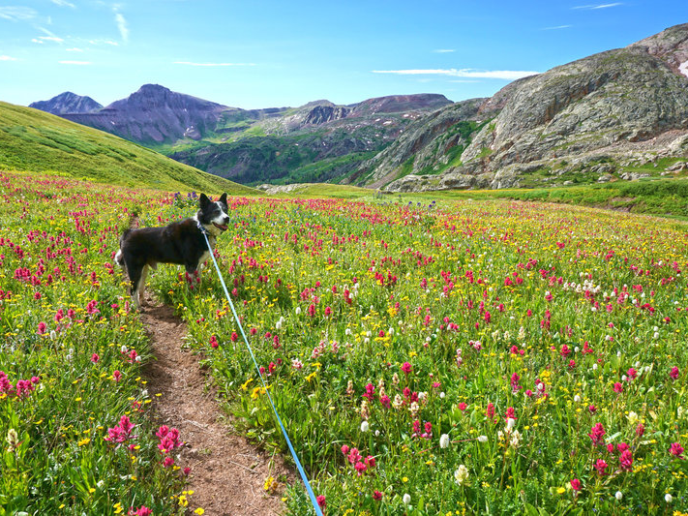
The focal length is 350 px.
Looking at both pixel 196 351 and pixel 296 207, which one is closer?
pixel 196 351

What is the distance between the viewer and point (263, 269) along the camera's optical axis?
8.35 m

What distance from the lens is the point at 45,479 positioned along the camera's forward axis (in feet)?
9.54

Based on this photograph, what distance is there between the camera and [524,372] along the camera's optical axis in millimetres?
4491

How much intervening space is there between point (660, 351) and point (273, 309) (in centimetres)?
590

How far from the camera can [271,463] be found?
148 inches

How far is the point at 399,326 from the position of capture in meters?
5.52

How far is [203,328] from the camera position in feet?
19.2

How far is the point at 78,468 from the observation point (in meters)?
3.06

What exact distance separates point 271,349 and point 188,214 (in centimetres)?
1294

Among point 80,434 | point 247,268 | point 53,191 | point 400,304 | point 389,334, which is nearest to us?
point 80,434

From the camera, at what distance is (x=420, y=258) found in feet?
30.7

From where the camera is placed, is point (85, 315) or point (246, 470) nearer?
point (246, 470)

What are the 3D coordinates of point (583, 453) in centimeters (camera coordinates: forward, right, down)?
(336, 224, 183)

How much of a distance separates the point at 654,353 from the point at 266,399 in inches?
211

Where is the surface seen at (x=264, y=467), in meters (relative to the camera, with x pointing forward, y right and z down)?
(3.76, -0.85, 2.23)

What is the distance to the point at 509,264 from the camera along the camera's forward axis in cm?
914

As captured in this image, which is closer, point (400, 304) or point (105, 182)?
point (400, 304)

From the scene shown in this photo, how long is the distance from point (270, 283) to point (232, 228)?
20.6 ft

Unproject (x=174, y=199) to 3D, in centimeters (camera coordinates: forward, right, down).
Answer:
(2147, -1039, -355)

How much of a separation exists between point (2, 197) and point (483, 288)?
20.4m

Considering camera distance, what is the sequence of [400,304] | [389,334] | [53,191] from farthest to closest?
[53,191]
[400,304]
[389,334]

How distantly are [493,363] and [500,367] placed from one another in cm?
9
